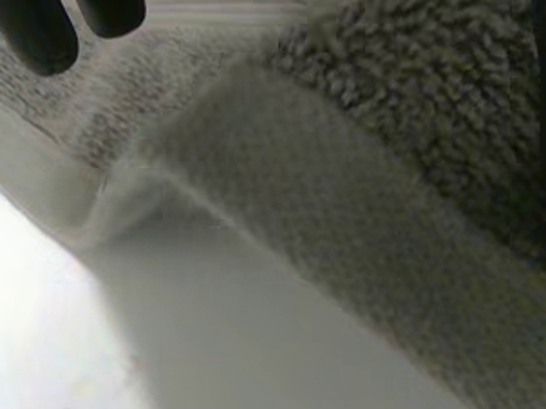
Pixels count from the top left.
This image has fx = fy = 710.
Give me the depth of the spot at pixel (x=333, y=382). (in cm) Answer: About 11.4 cm from the camera.
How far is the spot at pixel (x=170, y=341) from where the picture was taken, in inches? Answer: Close to 5.4 in.
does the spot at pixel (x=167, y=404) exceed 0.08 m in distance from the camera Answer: Yes.
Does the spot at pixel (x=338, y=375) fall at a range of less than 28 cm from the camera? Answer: Yes.
